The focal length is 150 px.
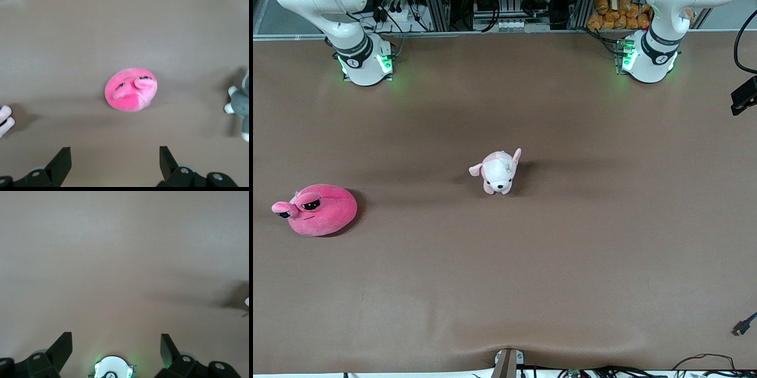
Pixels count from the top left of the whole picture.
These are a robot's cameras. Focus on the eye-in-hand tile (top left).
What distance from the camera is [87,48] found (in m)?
0.599

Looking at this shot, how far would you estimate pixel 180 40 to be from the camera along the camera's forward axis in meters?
0.588

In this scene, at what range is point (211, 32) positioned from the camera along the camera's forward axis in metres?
0.581

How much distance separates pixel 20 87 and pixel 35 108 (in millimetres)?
109

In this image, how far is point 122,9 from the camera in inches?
22.74

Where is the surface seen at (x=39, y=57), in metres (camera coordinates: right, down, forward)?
(-0.350, -0.149, 0.608)

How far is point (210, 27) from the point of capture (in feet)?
1.900

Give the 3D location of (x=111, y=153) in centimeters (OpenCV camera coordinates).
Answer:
(-6.3, 26.2, 65.6)

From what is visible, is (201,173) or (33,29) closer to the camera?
(33,29)

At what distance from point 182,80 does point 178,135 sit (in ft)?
0.781

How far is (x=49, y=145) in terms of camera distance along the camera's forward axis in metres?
0.657

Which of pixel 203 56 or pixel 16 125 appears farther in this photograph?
pixel 16 125

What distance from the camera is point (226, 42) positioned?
1.918ft

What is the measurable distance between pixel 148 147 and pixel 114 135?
6.11 inches

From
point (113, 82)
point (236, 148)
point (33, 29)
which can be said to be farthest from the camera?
point (236, 148)

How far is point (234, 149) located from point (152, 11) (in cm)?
66.9

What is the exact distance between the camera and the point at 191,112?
625 millimetres
